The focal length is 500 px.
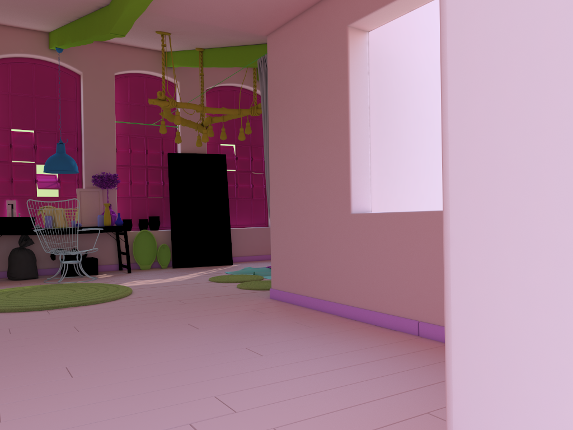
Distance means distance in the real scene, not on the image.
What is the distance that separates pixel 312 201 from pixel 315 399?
263 centimetres

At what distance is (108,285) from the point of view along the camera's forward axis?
259 inches

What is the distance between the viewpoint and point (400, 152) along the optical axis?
4.78m

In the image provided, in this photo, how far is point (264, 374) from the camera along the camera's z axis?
2848 mm

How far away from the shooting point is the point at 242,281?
22.9ft

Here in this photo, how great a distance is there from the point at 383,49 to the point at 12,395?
13.2ft

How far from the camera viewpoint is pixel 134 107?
31.0 feet

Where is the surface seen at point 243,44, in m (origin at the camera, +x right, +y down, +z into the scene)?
(-0.58, -2.36, 6.64)

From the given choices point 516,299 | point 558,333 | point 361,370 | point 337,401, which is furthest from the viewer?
point 361,370

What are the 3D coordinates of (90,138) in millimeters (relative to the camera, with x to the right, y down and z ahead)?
(-3470, -1467, 8806)

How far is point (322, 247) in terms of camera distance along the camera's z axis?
4.71 meters

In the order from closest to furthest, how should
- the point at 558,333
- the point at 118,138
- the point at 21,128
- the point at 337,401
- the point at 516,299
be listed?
1. the point at 558,333
2. the point at 516,299
3. the point at 337,401
4. the point at 21,128
5. the point at 118,138

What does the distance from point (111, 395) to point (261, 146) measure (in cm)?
871

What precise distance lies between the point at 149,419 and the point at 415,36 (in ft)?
13.9

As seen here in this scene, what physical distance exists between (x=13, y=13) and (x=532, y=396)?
7393mm

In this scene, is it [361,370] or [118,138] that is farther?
[118,138]

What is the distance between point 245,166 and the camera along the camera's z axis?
1068cm

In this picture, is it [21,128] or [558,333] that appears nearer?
[558,333]

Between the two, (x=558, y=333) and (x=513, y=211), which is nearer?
(x=558, y=333)

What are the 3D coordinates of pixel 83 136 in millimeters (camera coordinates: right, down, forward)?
(-3604, -1485, 8792)

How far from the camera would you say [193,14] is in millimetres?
4935

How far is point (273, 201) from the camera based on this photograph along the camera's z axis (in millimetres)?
5482

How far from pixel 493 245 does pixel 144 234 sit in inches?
355
